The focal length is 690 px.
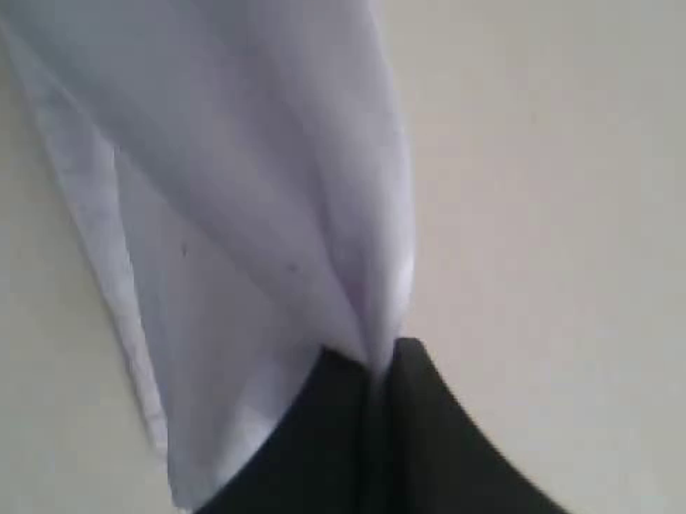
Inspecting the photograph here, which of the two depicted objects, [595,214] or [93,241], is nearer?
[93,241]

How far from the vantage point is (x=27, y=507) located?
1.011 ft

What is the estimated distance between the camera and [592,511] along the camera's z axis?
37.7cm

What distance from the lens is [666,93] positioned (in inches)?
14.88

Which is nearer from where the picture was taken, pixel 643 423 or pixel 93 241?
pixel 93 241

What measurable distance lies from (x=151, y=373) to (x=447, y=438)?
0.251 m

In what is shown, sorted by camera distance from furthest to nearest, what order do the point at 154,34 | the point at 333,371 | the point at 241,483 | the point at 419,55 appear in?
the point at 419,55 > the point at 154,34 > the point at 333,371 > the point at 241,483

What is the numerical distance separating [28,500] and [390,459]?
0.261m

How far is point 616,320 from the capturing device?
375mm

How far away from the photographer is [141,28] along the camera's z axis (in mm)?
284

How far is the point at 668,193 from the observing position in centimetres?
38.0

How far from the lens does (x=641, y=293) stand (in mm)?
378

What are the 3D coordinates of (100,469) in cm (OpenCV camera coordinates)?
(-10.4, 9.1, 31.4)

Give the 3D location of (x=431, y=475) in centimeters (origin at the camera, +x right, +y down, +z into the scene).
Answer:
(1.0, 2.4, 7.8)

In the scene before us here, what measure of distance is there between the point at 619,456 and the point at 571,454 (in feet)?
0.095

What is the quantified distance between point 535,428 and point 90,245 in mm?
236

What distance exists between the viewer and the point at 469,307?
1.160ft

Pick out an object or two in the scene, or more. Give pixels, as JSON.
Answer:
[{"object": "white T-shirt", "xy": [242, 128]}]
